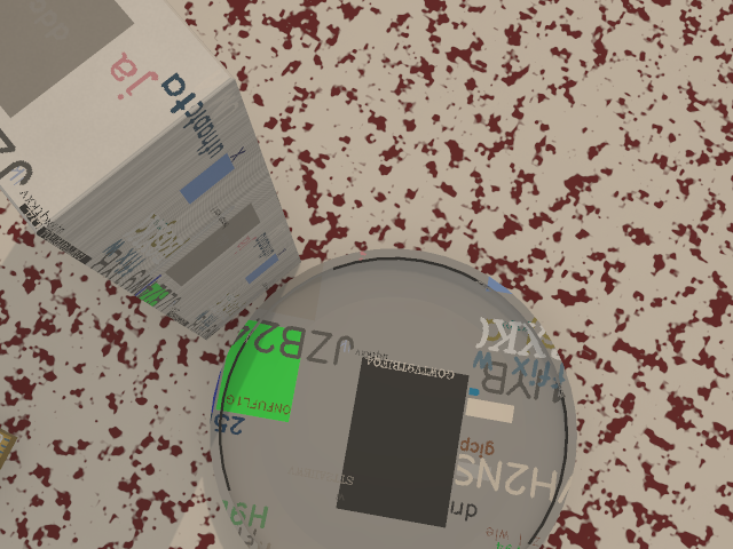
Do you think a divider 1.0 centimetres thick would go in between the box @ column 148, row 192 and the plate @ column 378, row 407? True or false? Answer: False
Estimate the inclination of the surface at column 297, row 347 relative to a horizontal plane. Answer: Approximately 1 deg
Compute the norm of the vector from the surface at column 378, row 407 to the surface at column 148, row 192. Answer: Approximately 22.5 centimetres
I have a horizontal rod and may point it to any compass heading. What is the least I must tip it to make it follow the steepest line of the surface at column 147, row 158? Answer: Approximately 90 deg
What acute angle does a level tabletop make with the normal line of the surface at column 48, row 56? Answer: Approximately 90 deg
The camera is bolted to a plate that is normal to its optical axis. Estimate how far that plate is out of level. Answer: Approximately 10 deg
